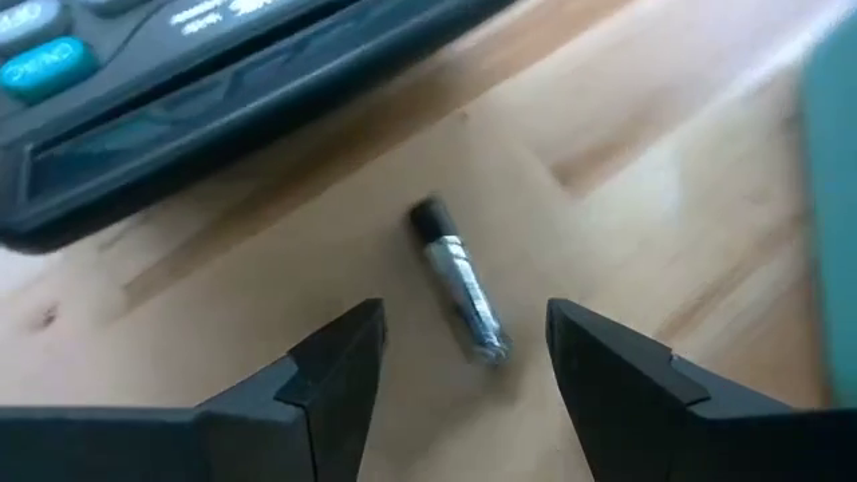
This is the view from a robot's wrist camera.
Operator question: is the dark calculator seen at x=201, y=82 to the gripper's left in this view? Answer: Yes.
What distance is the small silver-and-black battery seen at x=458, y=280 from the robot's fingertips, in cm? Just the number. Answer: 1.1
